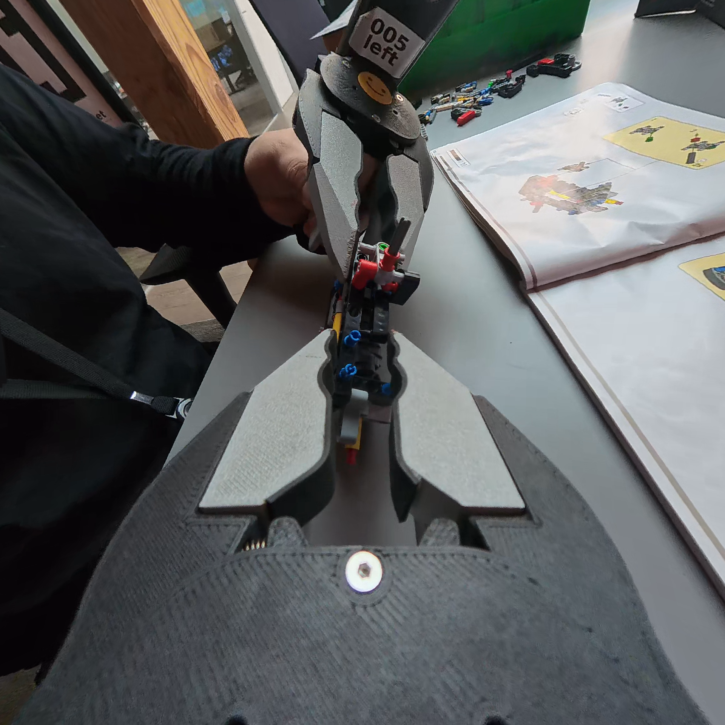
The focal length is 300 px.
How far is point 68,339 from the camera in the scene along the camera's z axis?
0.24 meters

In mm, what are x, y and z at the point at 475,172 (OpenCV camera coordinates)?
(113, -189, 303)

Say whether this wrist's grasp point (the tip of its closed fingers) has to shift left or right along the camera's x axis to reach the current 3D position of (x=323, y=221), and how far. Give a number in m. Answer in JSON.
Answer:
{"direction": "left", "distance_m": 0.020}

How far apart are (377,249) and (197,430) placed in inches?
7.41

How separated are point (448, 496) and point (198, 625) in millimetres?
48

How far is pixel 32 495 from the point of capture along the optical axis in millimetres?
206

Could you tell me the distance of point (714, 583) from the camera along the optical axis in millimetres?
109

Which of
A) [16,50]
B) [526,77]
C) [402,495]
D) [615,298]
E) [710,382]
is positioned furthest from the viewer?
[16,50]

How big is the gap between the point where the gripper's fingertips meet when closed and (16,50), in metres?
0.86

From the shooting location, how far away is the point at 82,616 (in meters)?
0.05

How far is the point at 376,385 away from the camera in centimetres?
14.4

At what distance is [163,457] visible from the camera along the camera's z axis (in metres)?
0.27

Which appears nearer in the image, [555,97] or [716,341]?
[716,341]

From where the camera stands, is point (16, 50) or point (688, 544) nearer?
point (688, 544)

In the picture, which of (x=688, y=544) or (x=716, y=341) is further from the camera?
(x=716, y=341)

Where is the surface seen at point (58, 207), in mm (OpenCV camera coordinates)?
(-260, -133, 260)

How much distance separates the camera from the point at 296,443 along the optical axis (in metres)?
0.08

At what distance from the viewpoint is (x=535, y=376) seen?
0.17 m

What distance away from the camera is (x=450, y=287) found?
0.23m

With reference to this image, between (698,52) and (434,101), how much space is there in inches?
11.17

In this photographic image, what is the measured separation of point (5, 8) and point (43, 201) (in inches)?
22.79

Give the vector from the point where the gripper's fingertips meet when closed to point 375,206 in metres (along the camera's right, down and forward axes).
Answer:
(0.009, -0.089, 0.049)

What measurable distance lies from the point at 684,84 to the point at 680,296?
0.28 metres

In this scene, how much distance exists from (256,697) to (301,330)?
23.4cm

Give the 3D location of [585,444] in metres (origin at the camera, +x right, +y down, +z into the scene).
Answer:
(0.107, 0.039, 0.146)

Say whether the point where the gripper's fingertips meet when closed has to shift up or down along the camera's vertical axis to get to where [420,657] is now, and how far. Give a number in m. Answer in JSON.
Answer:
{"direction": "down", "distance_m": 0.054}

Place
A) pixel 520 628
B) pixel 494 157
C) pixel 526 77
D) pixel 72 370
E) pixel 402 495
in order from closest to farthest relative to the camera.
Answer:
pixel 520 628, pixel 402 495, pixel 72 370, pixel 494 157, pixel 526 77
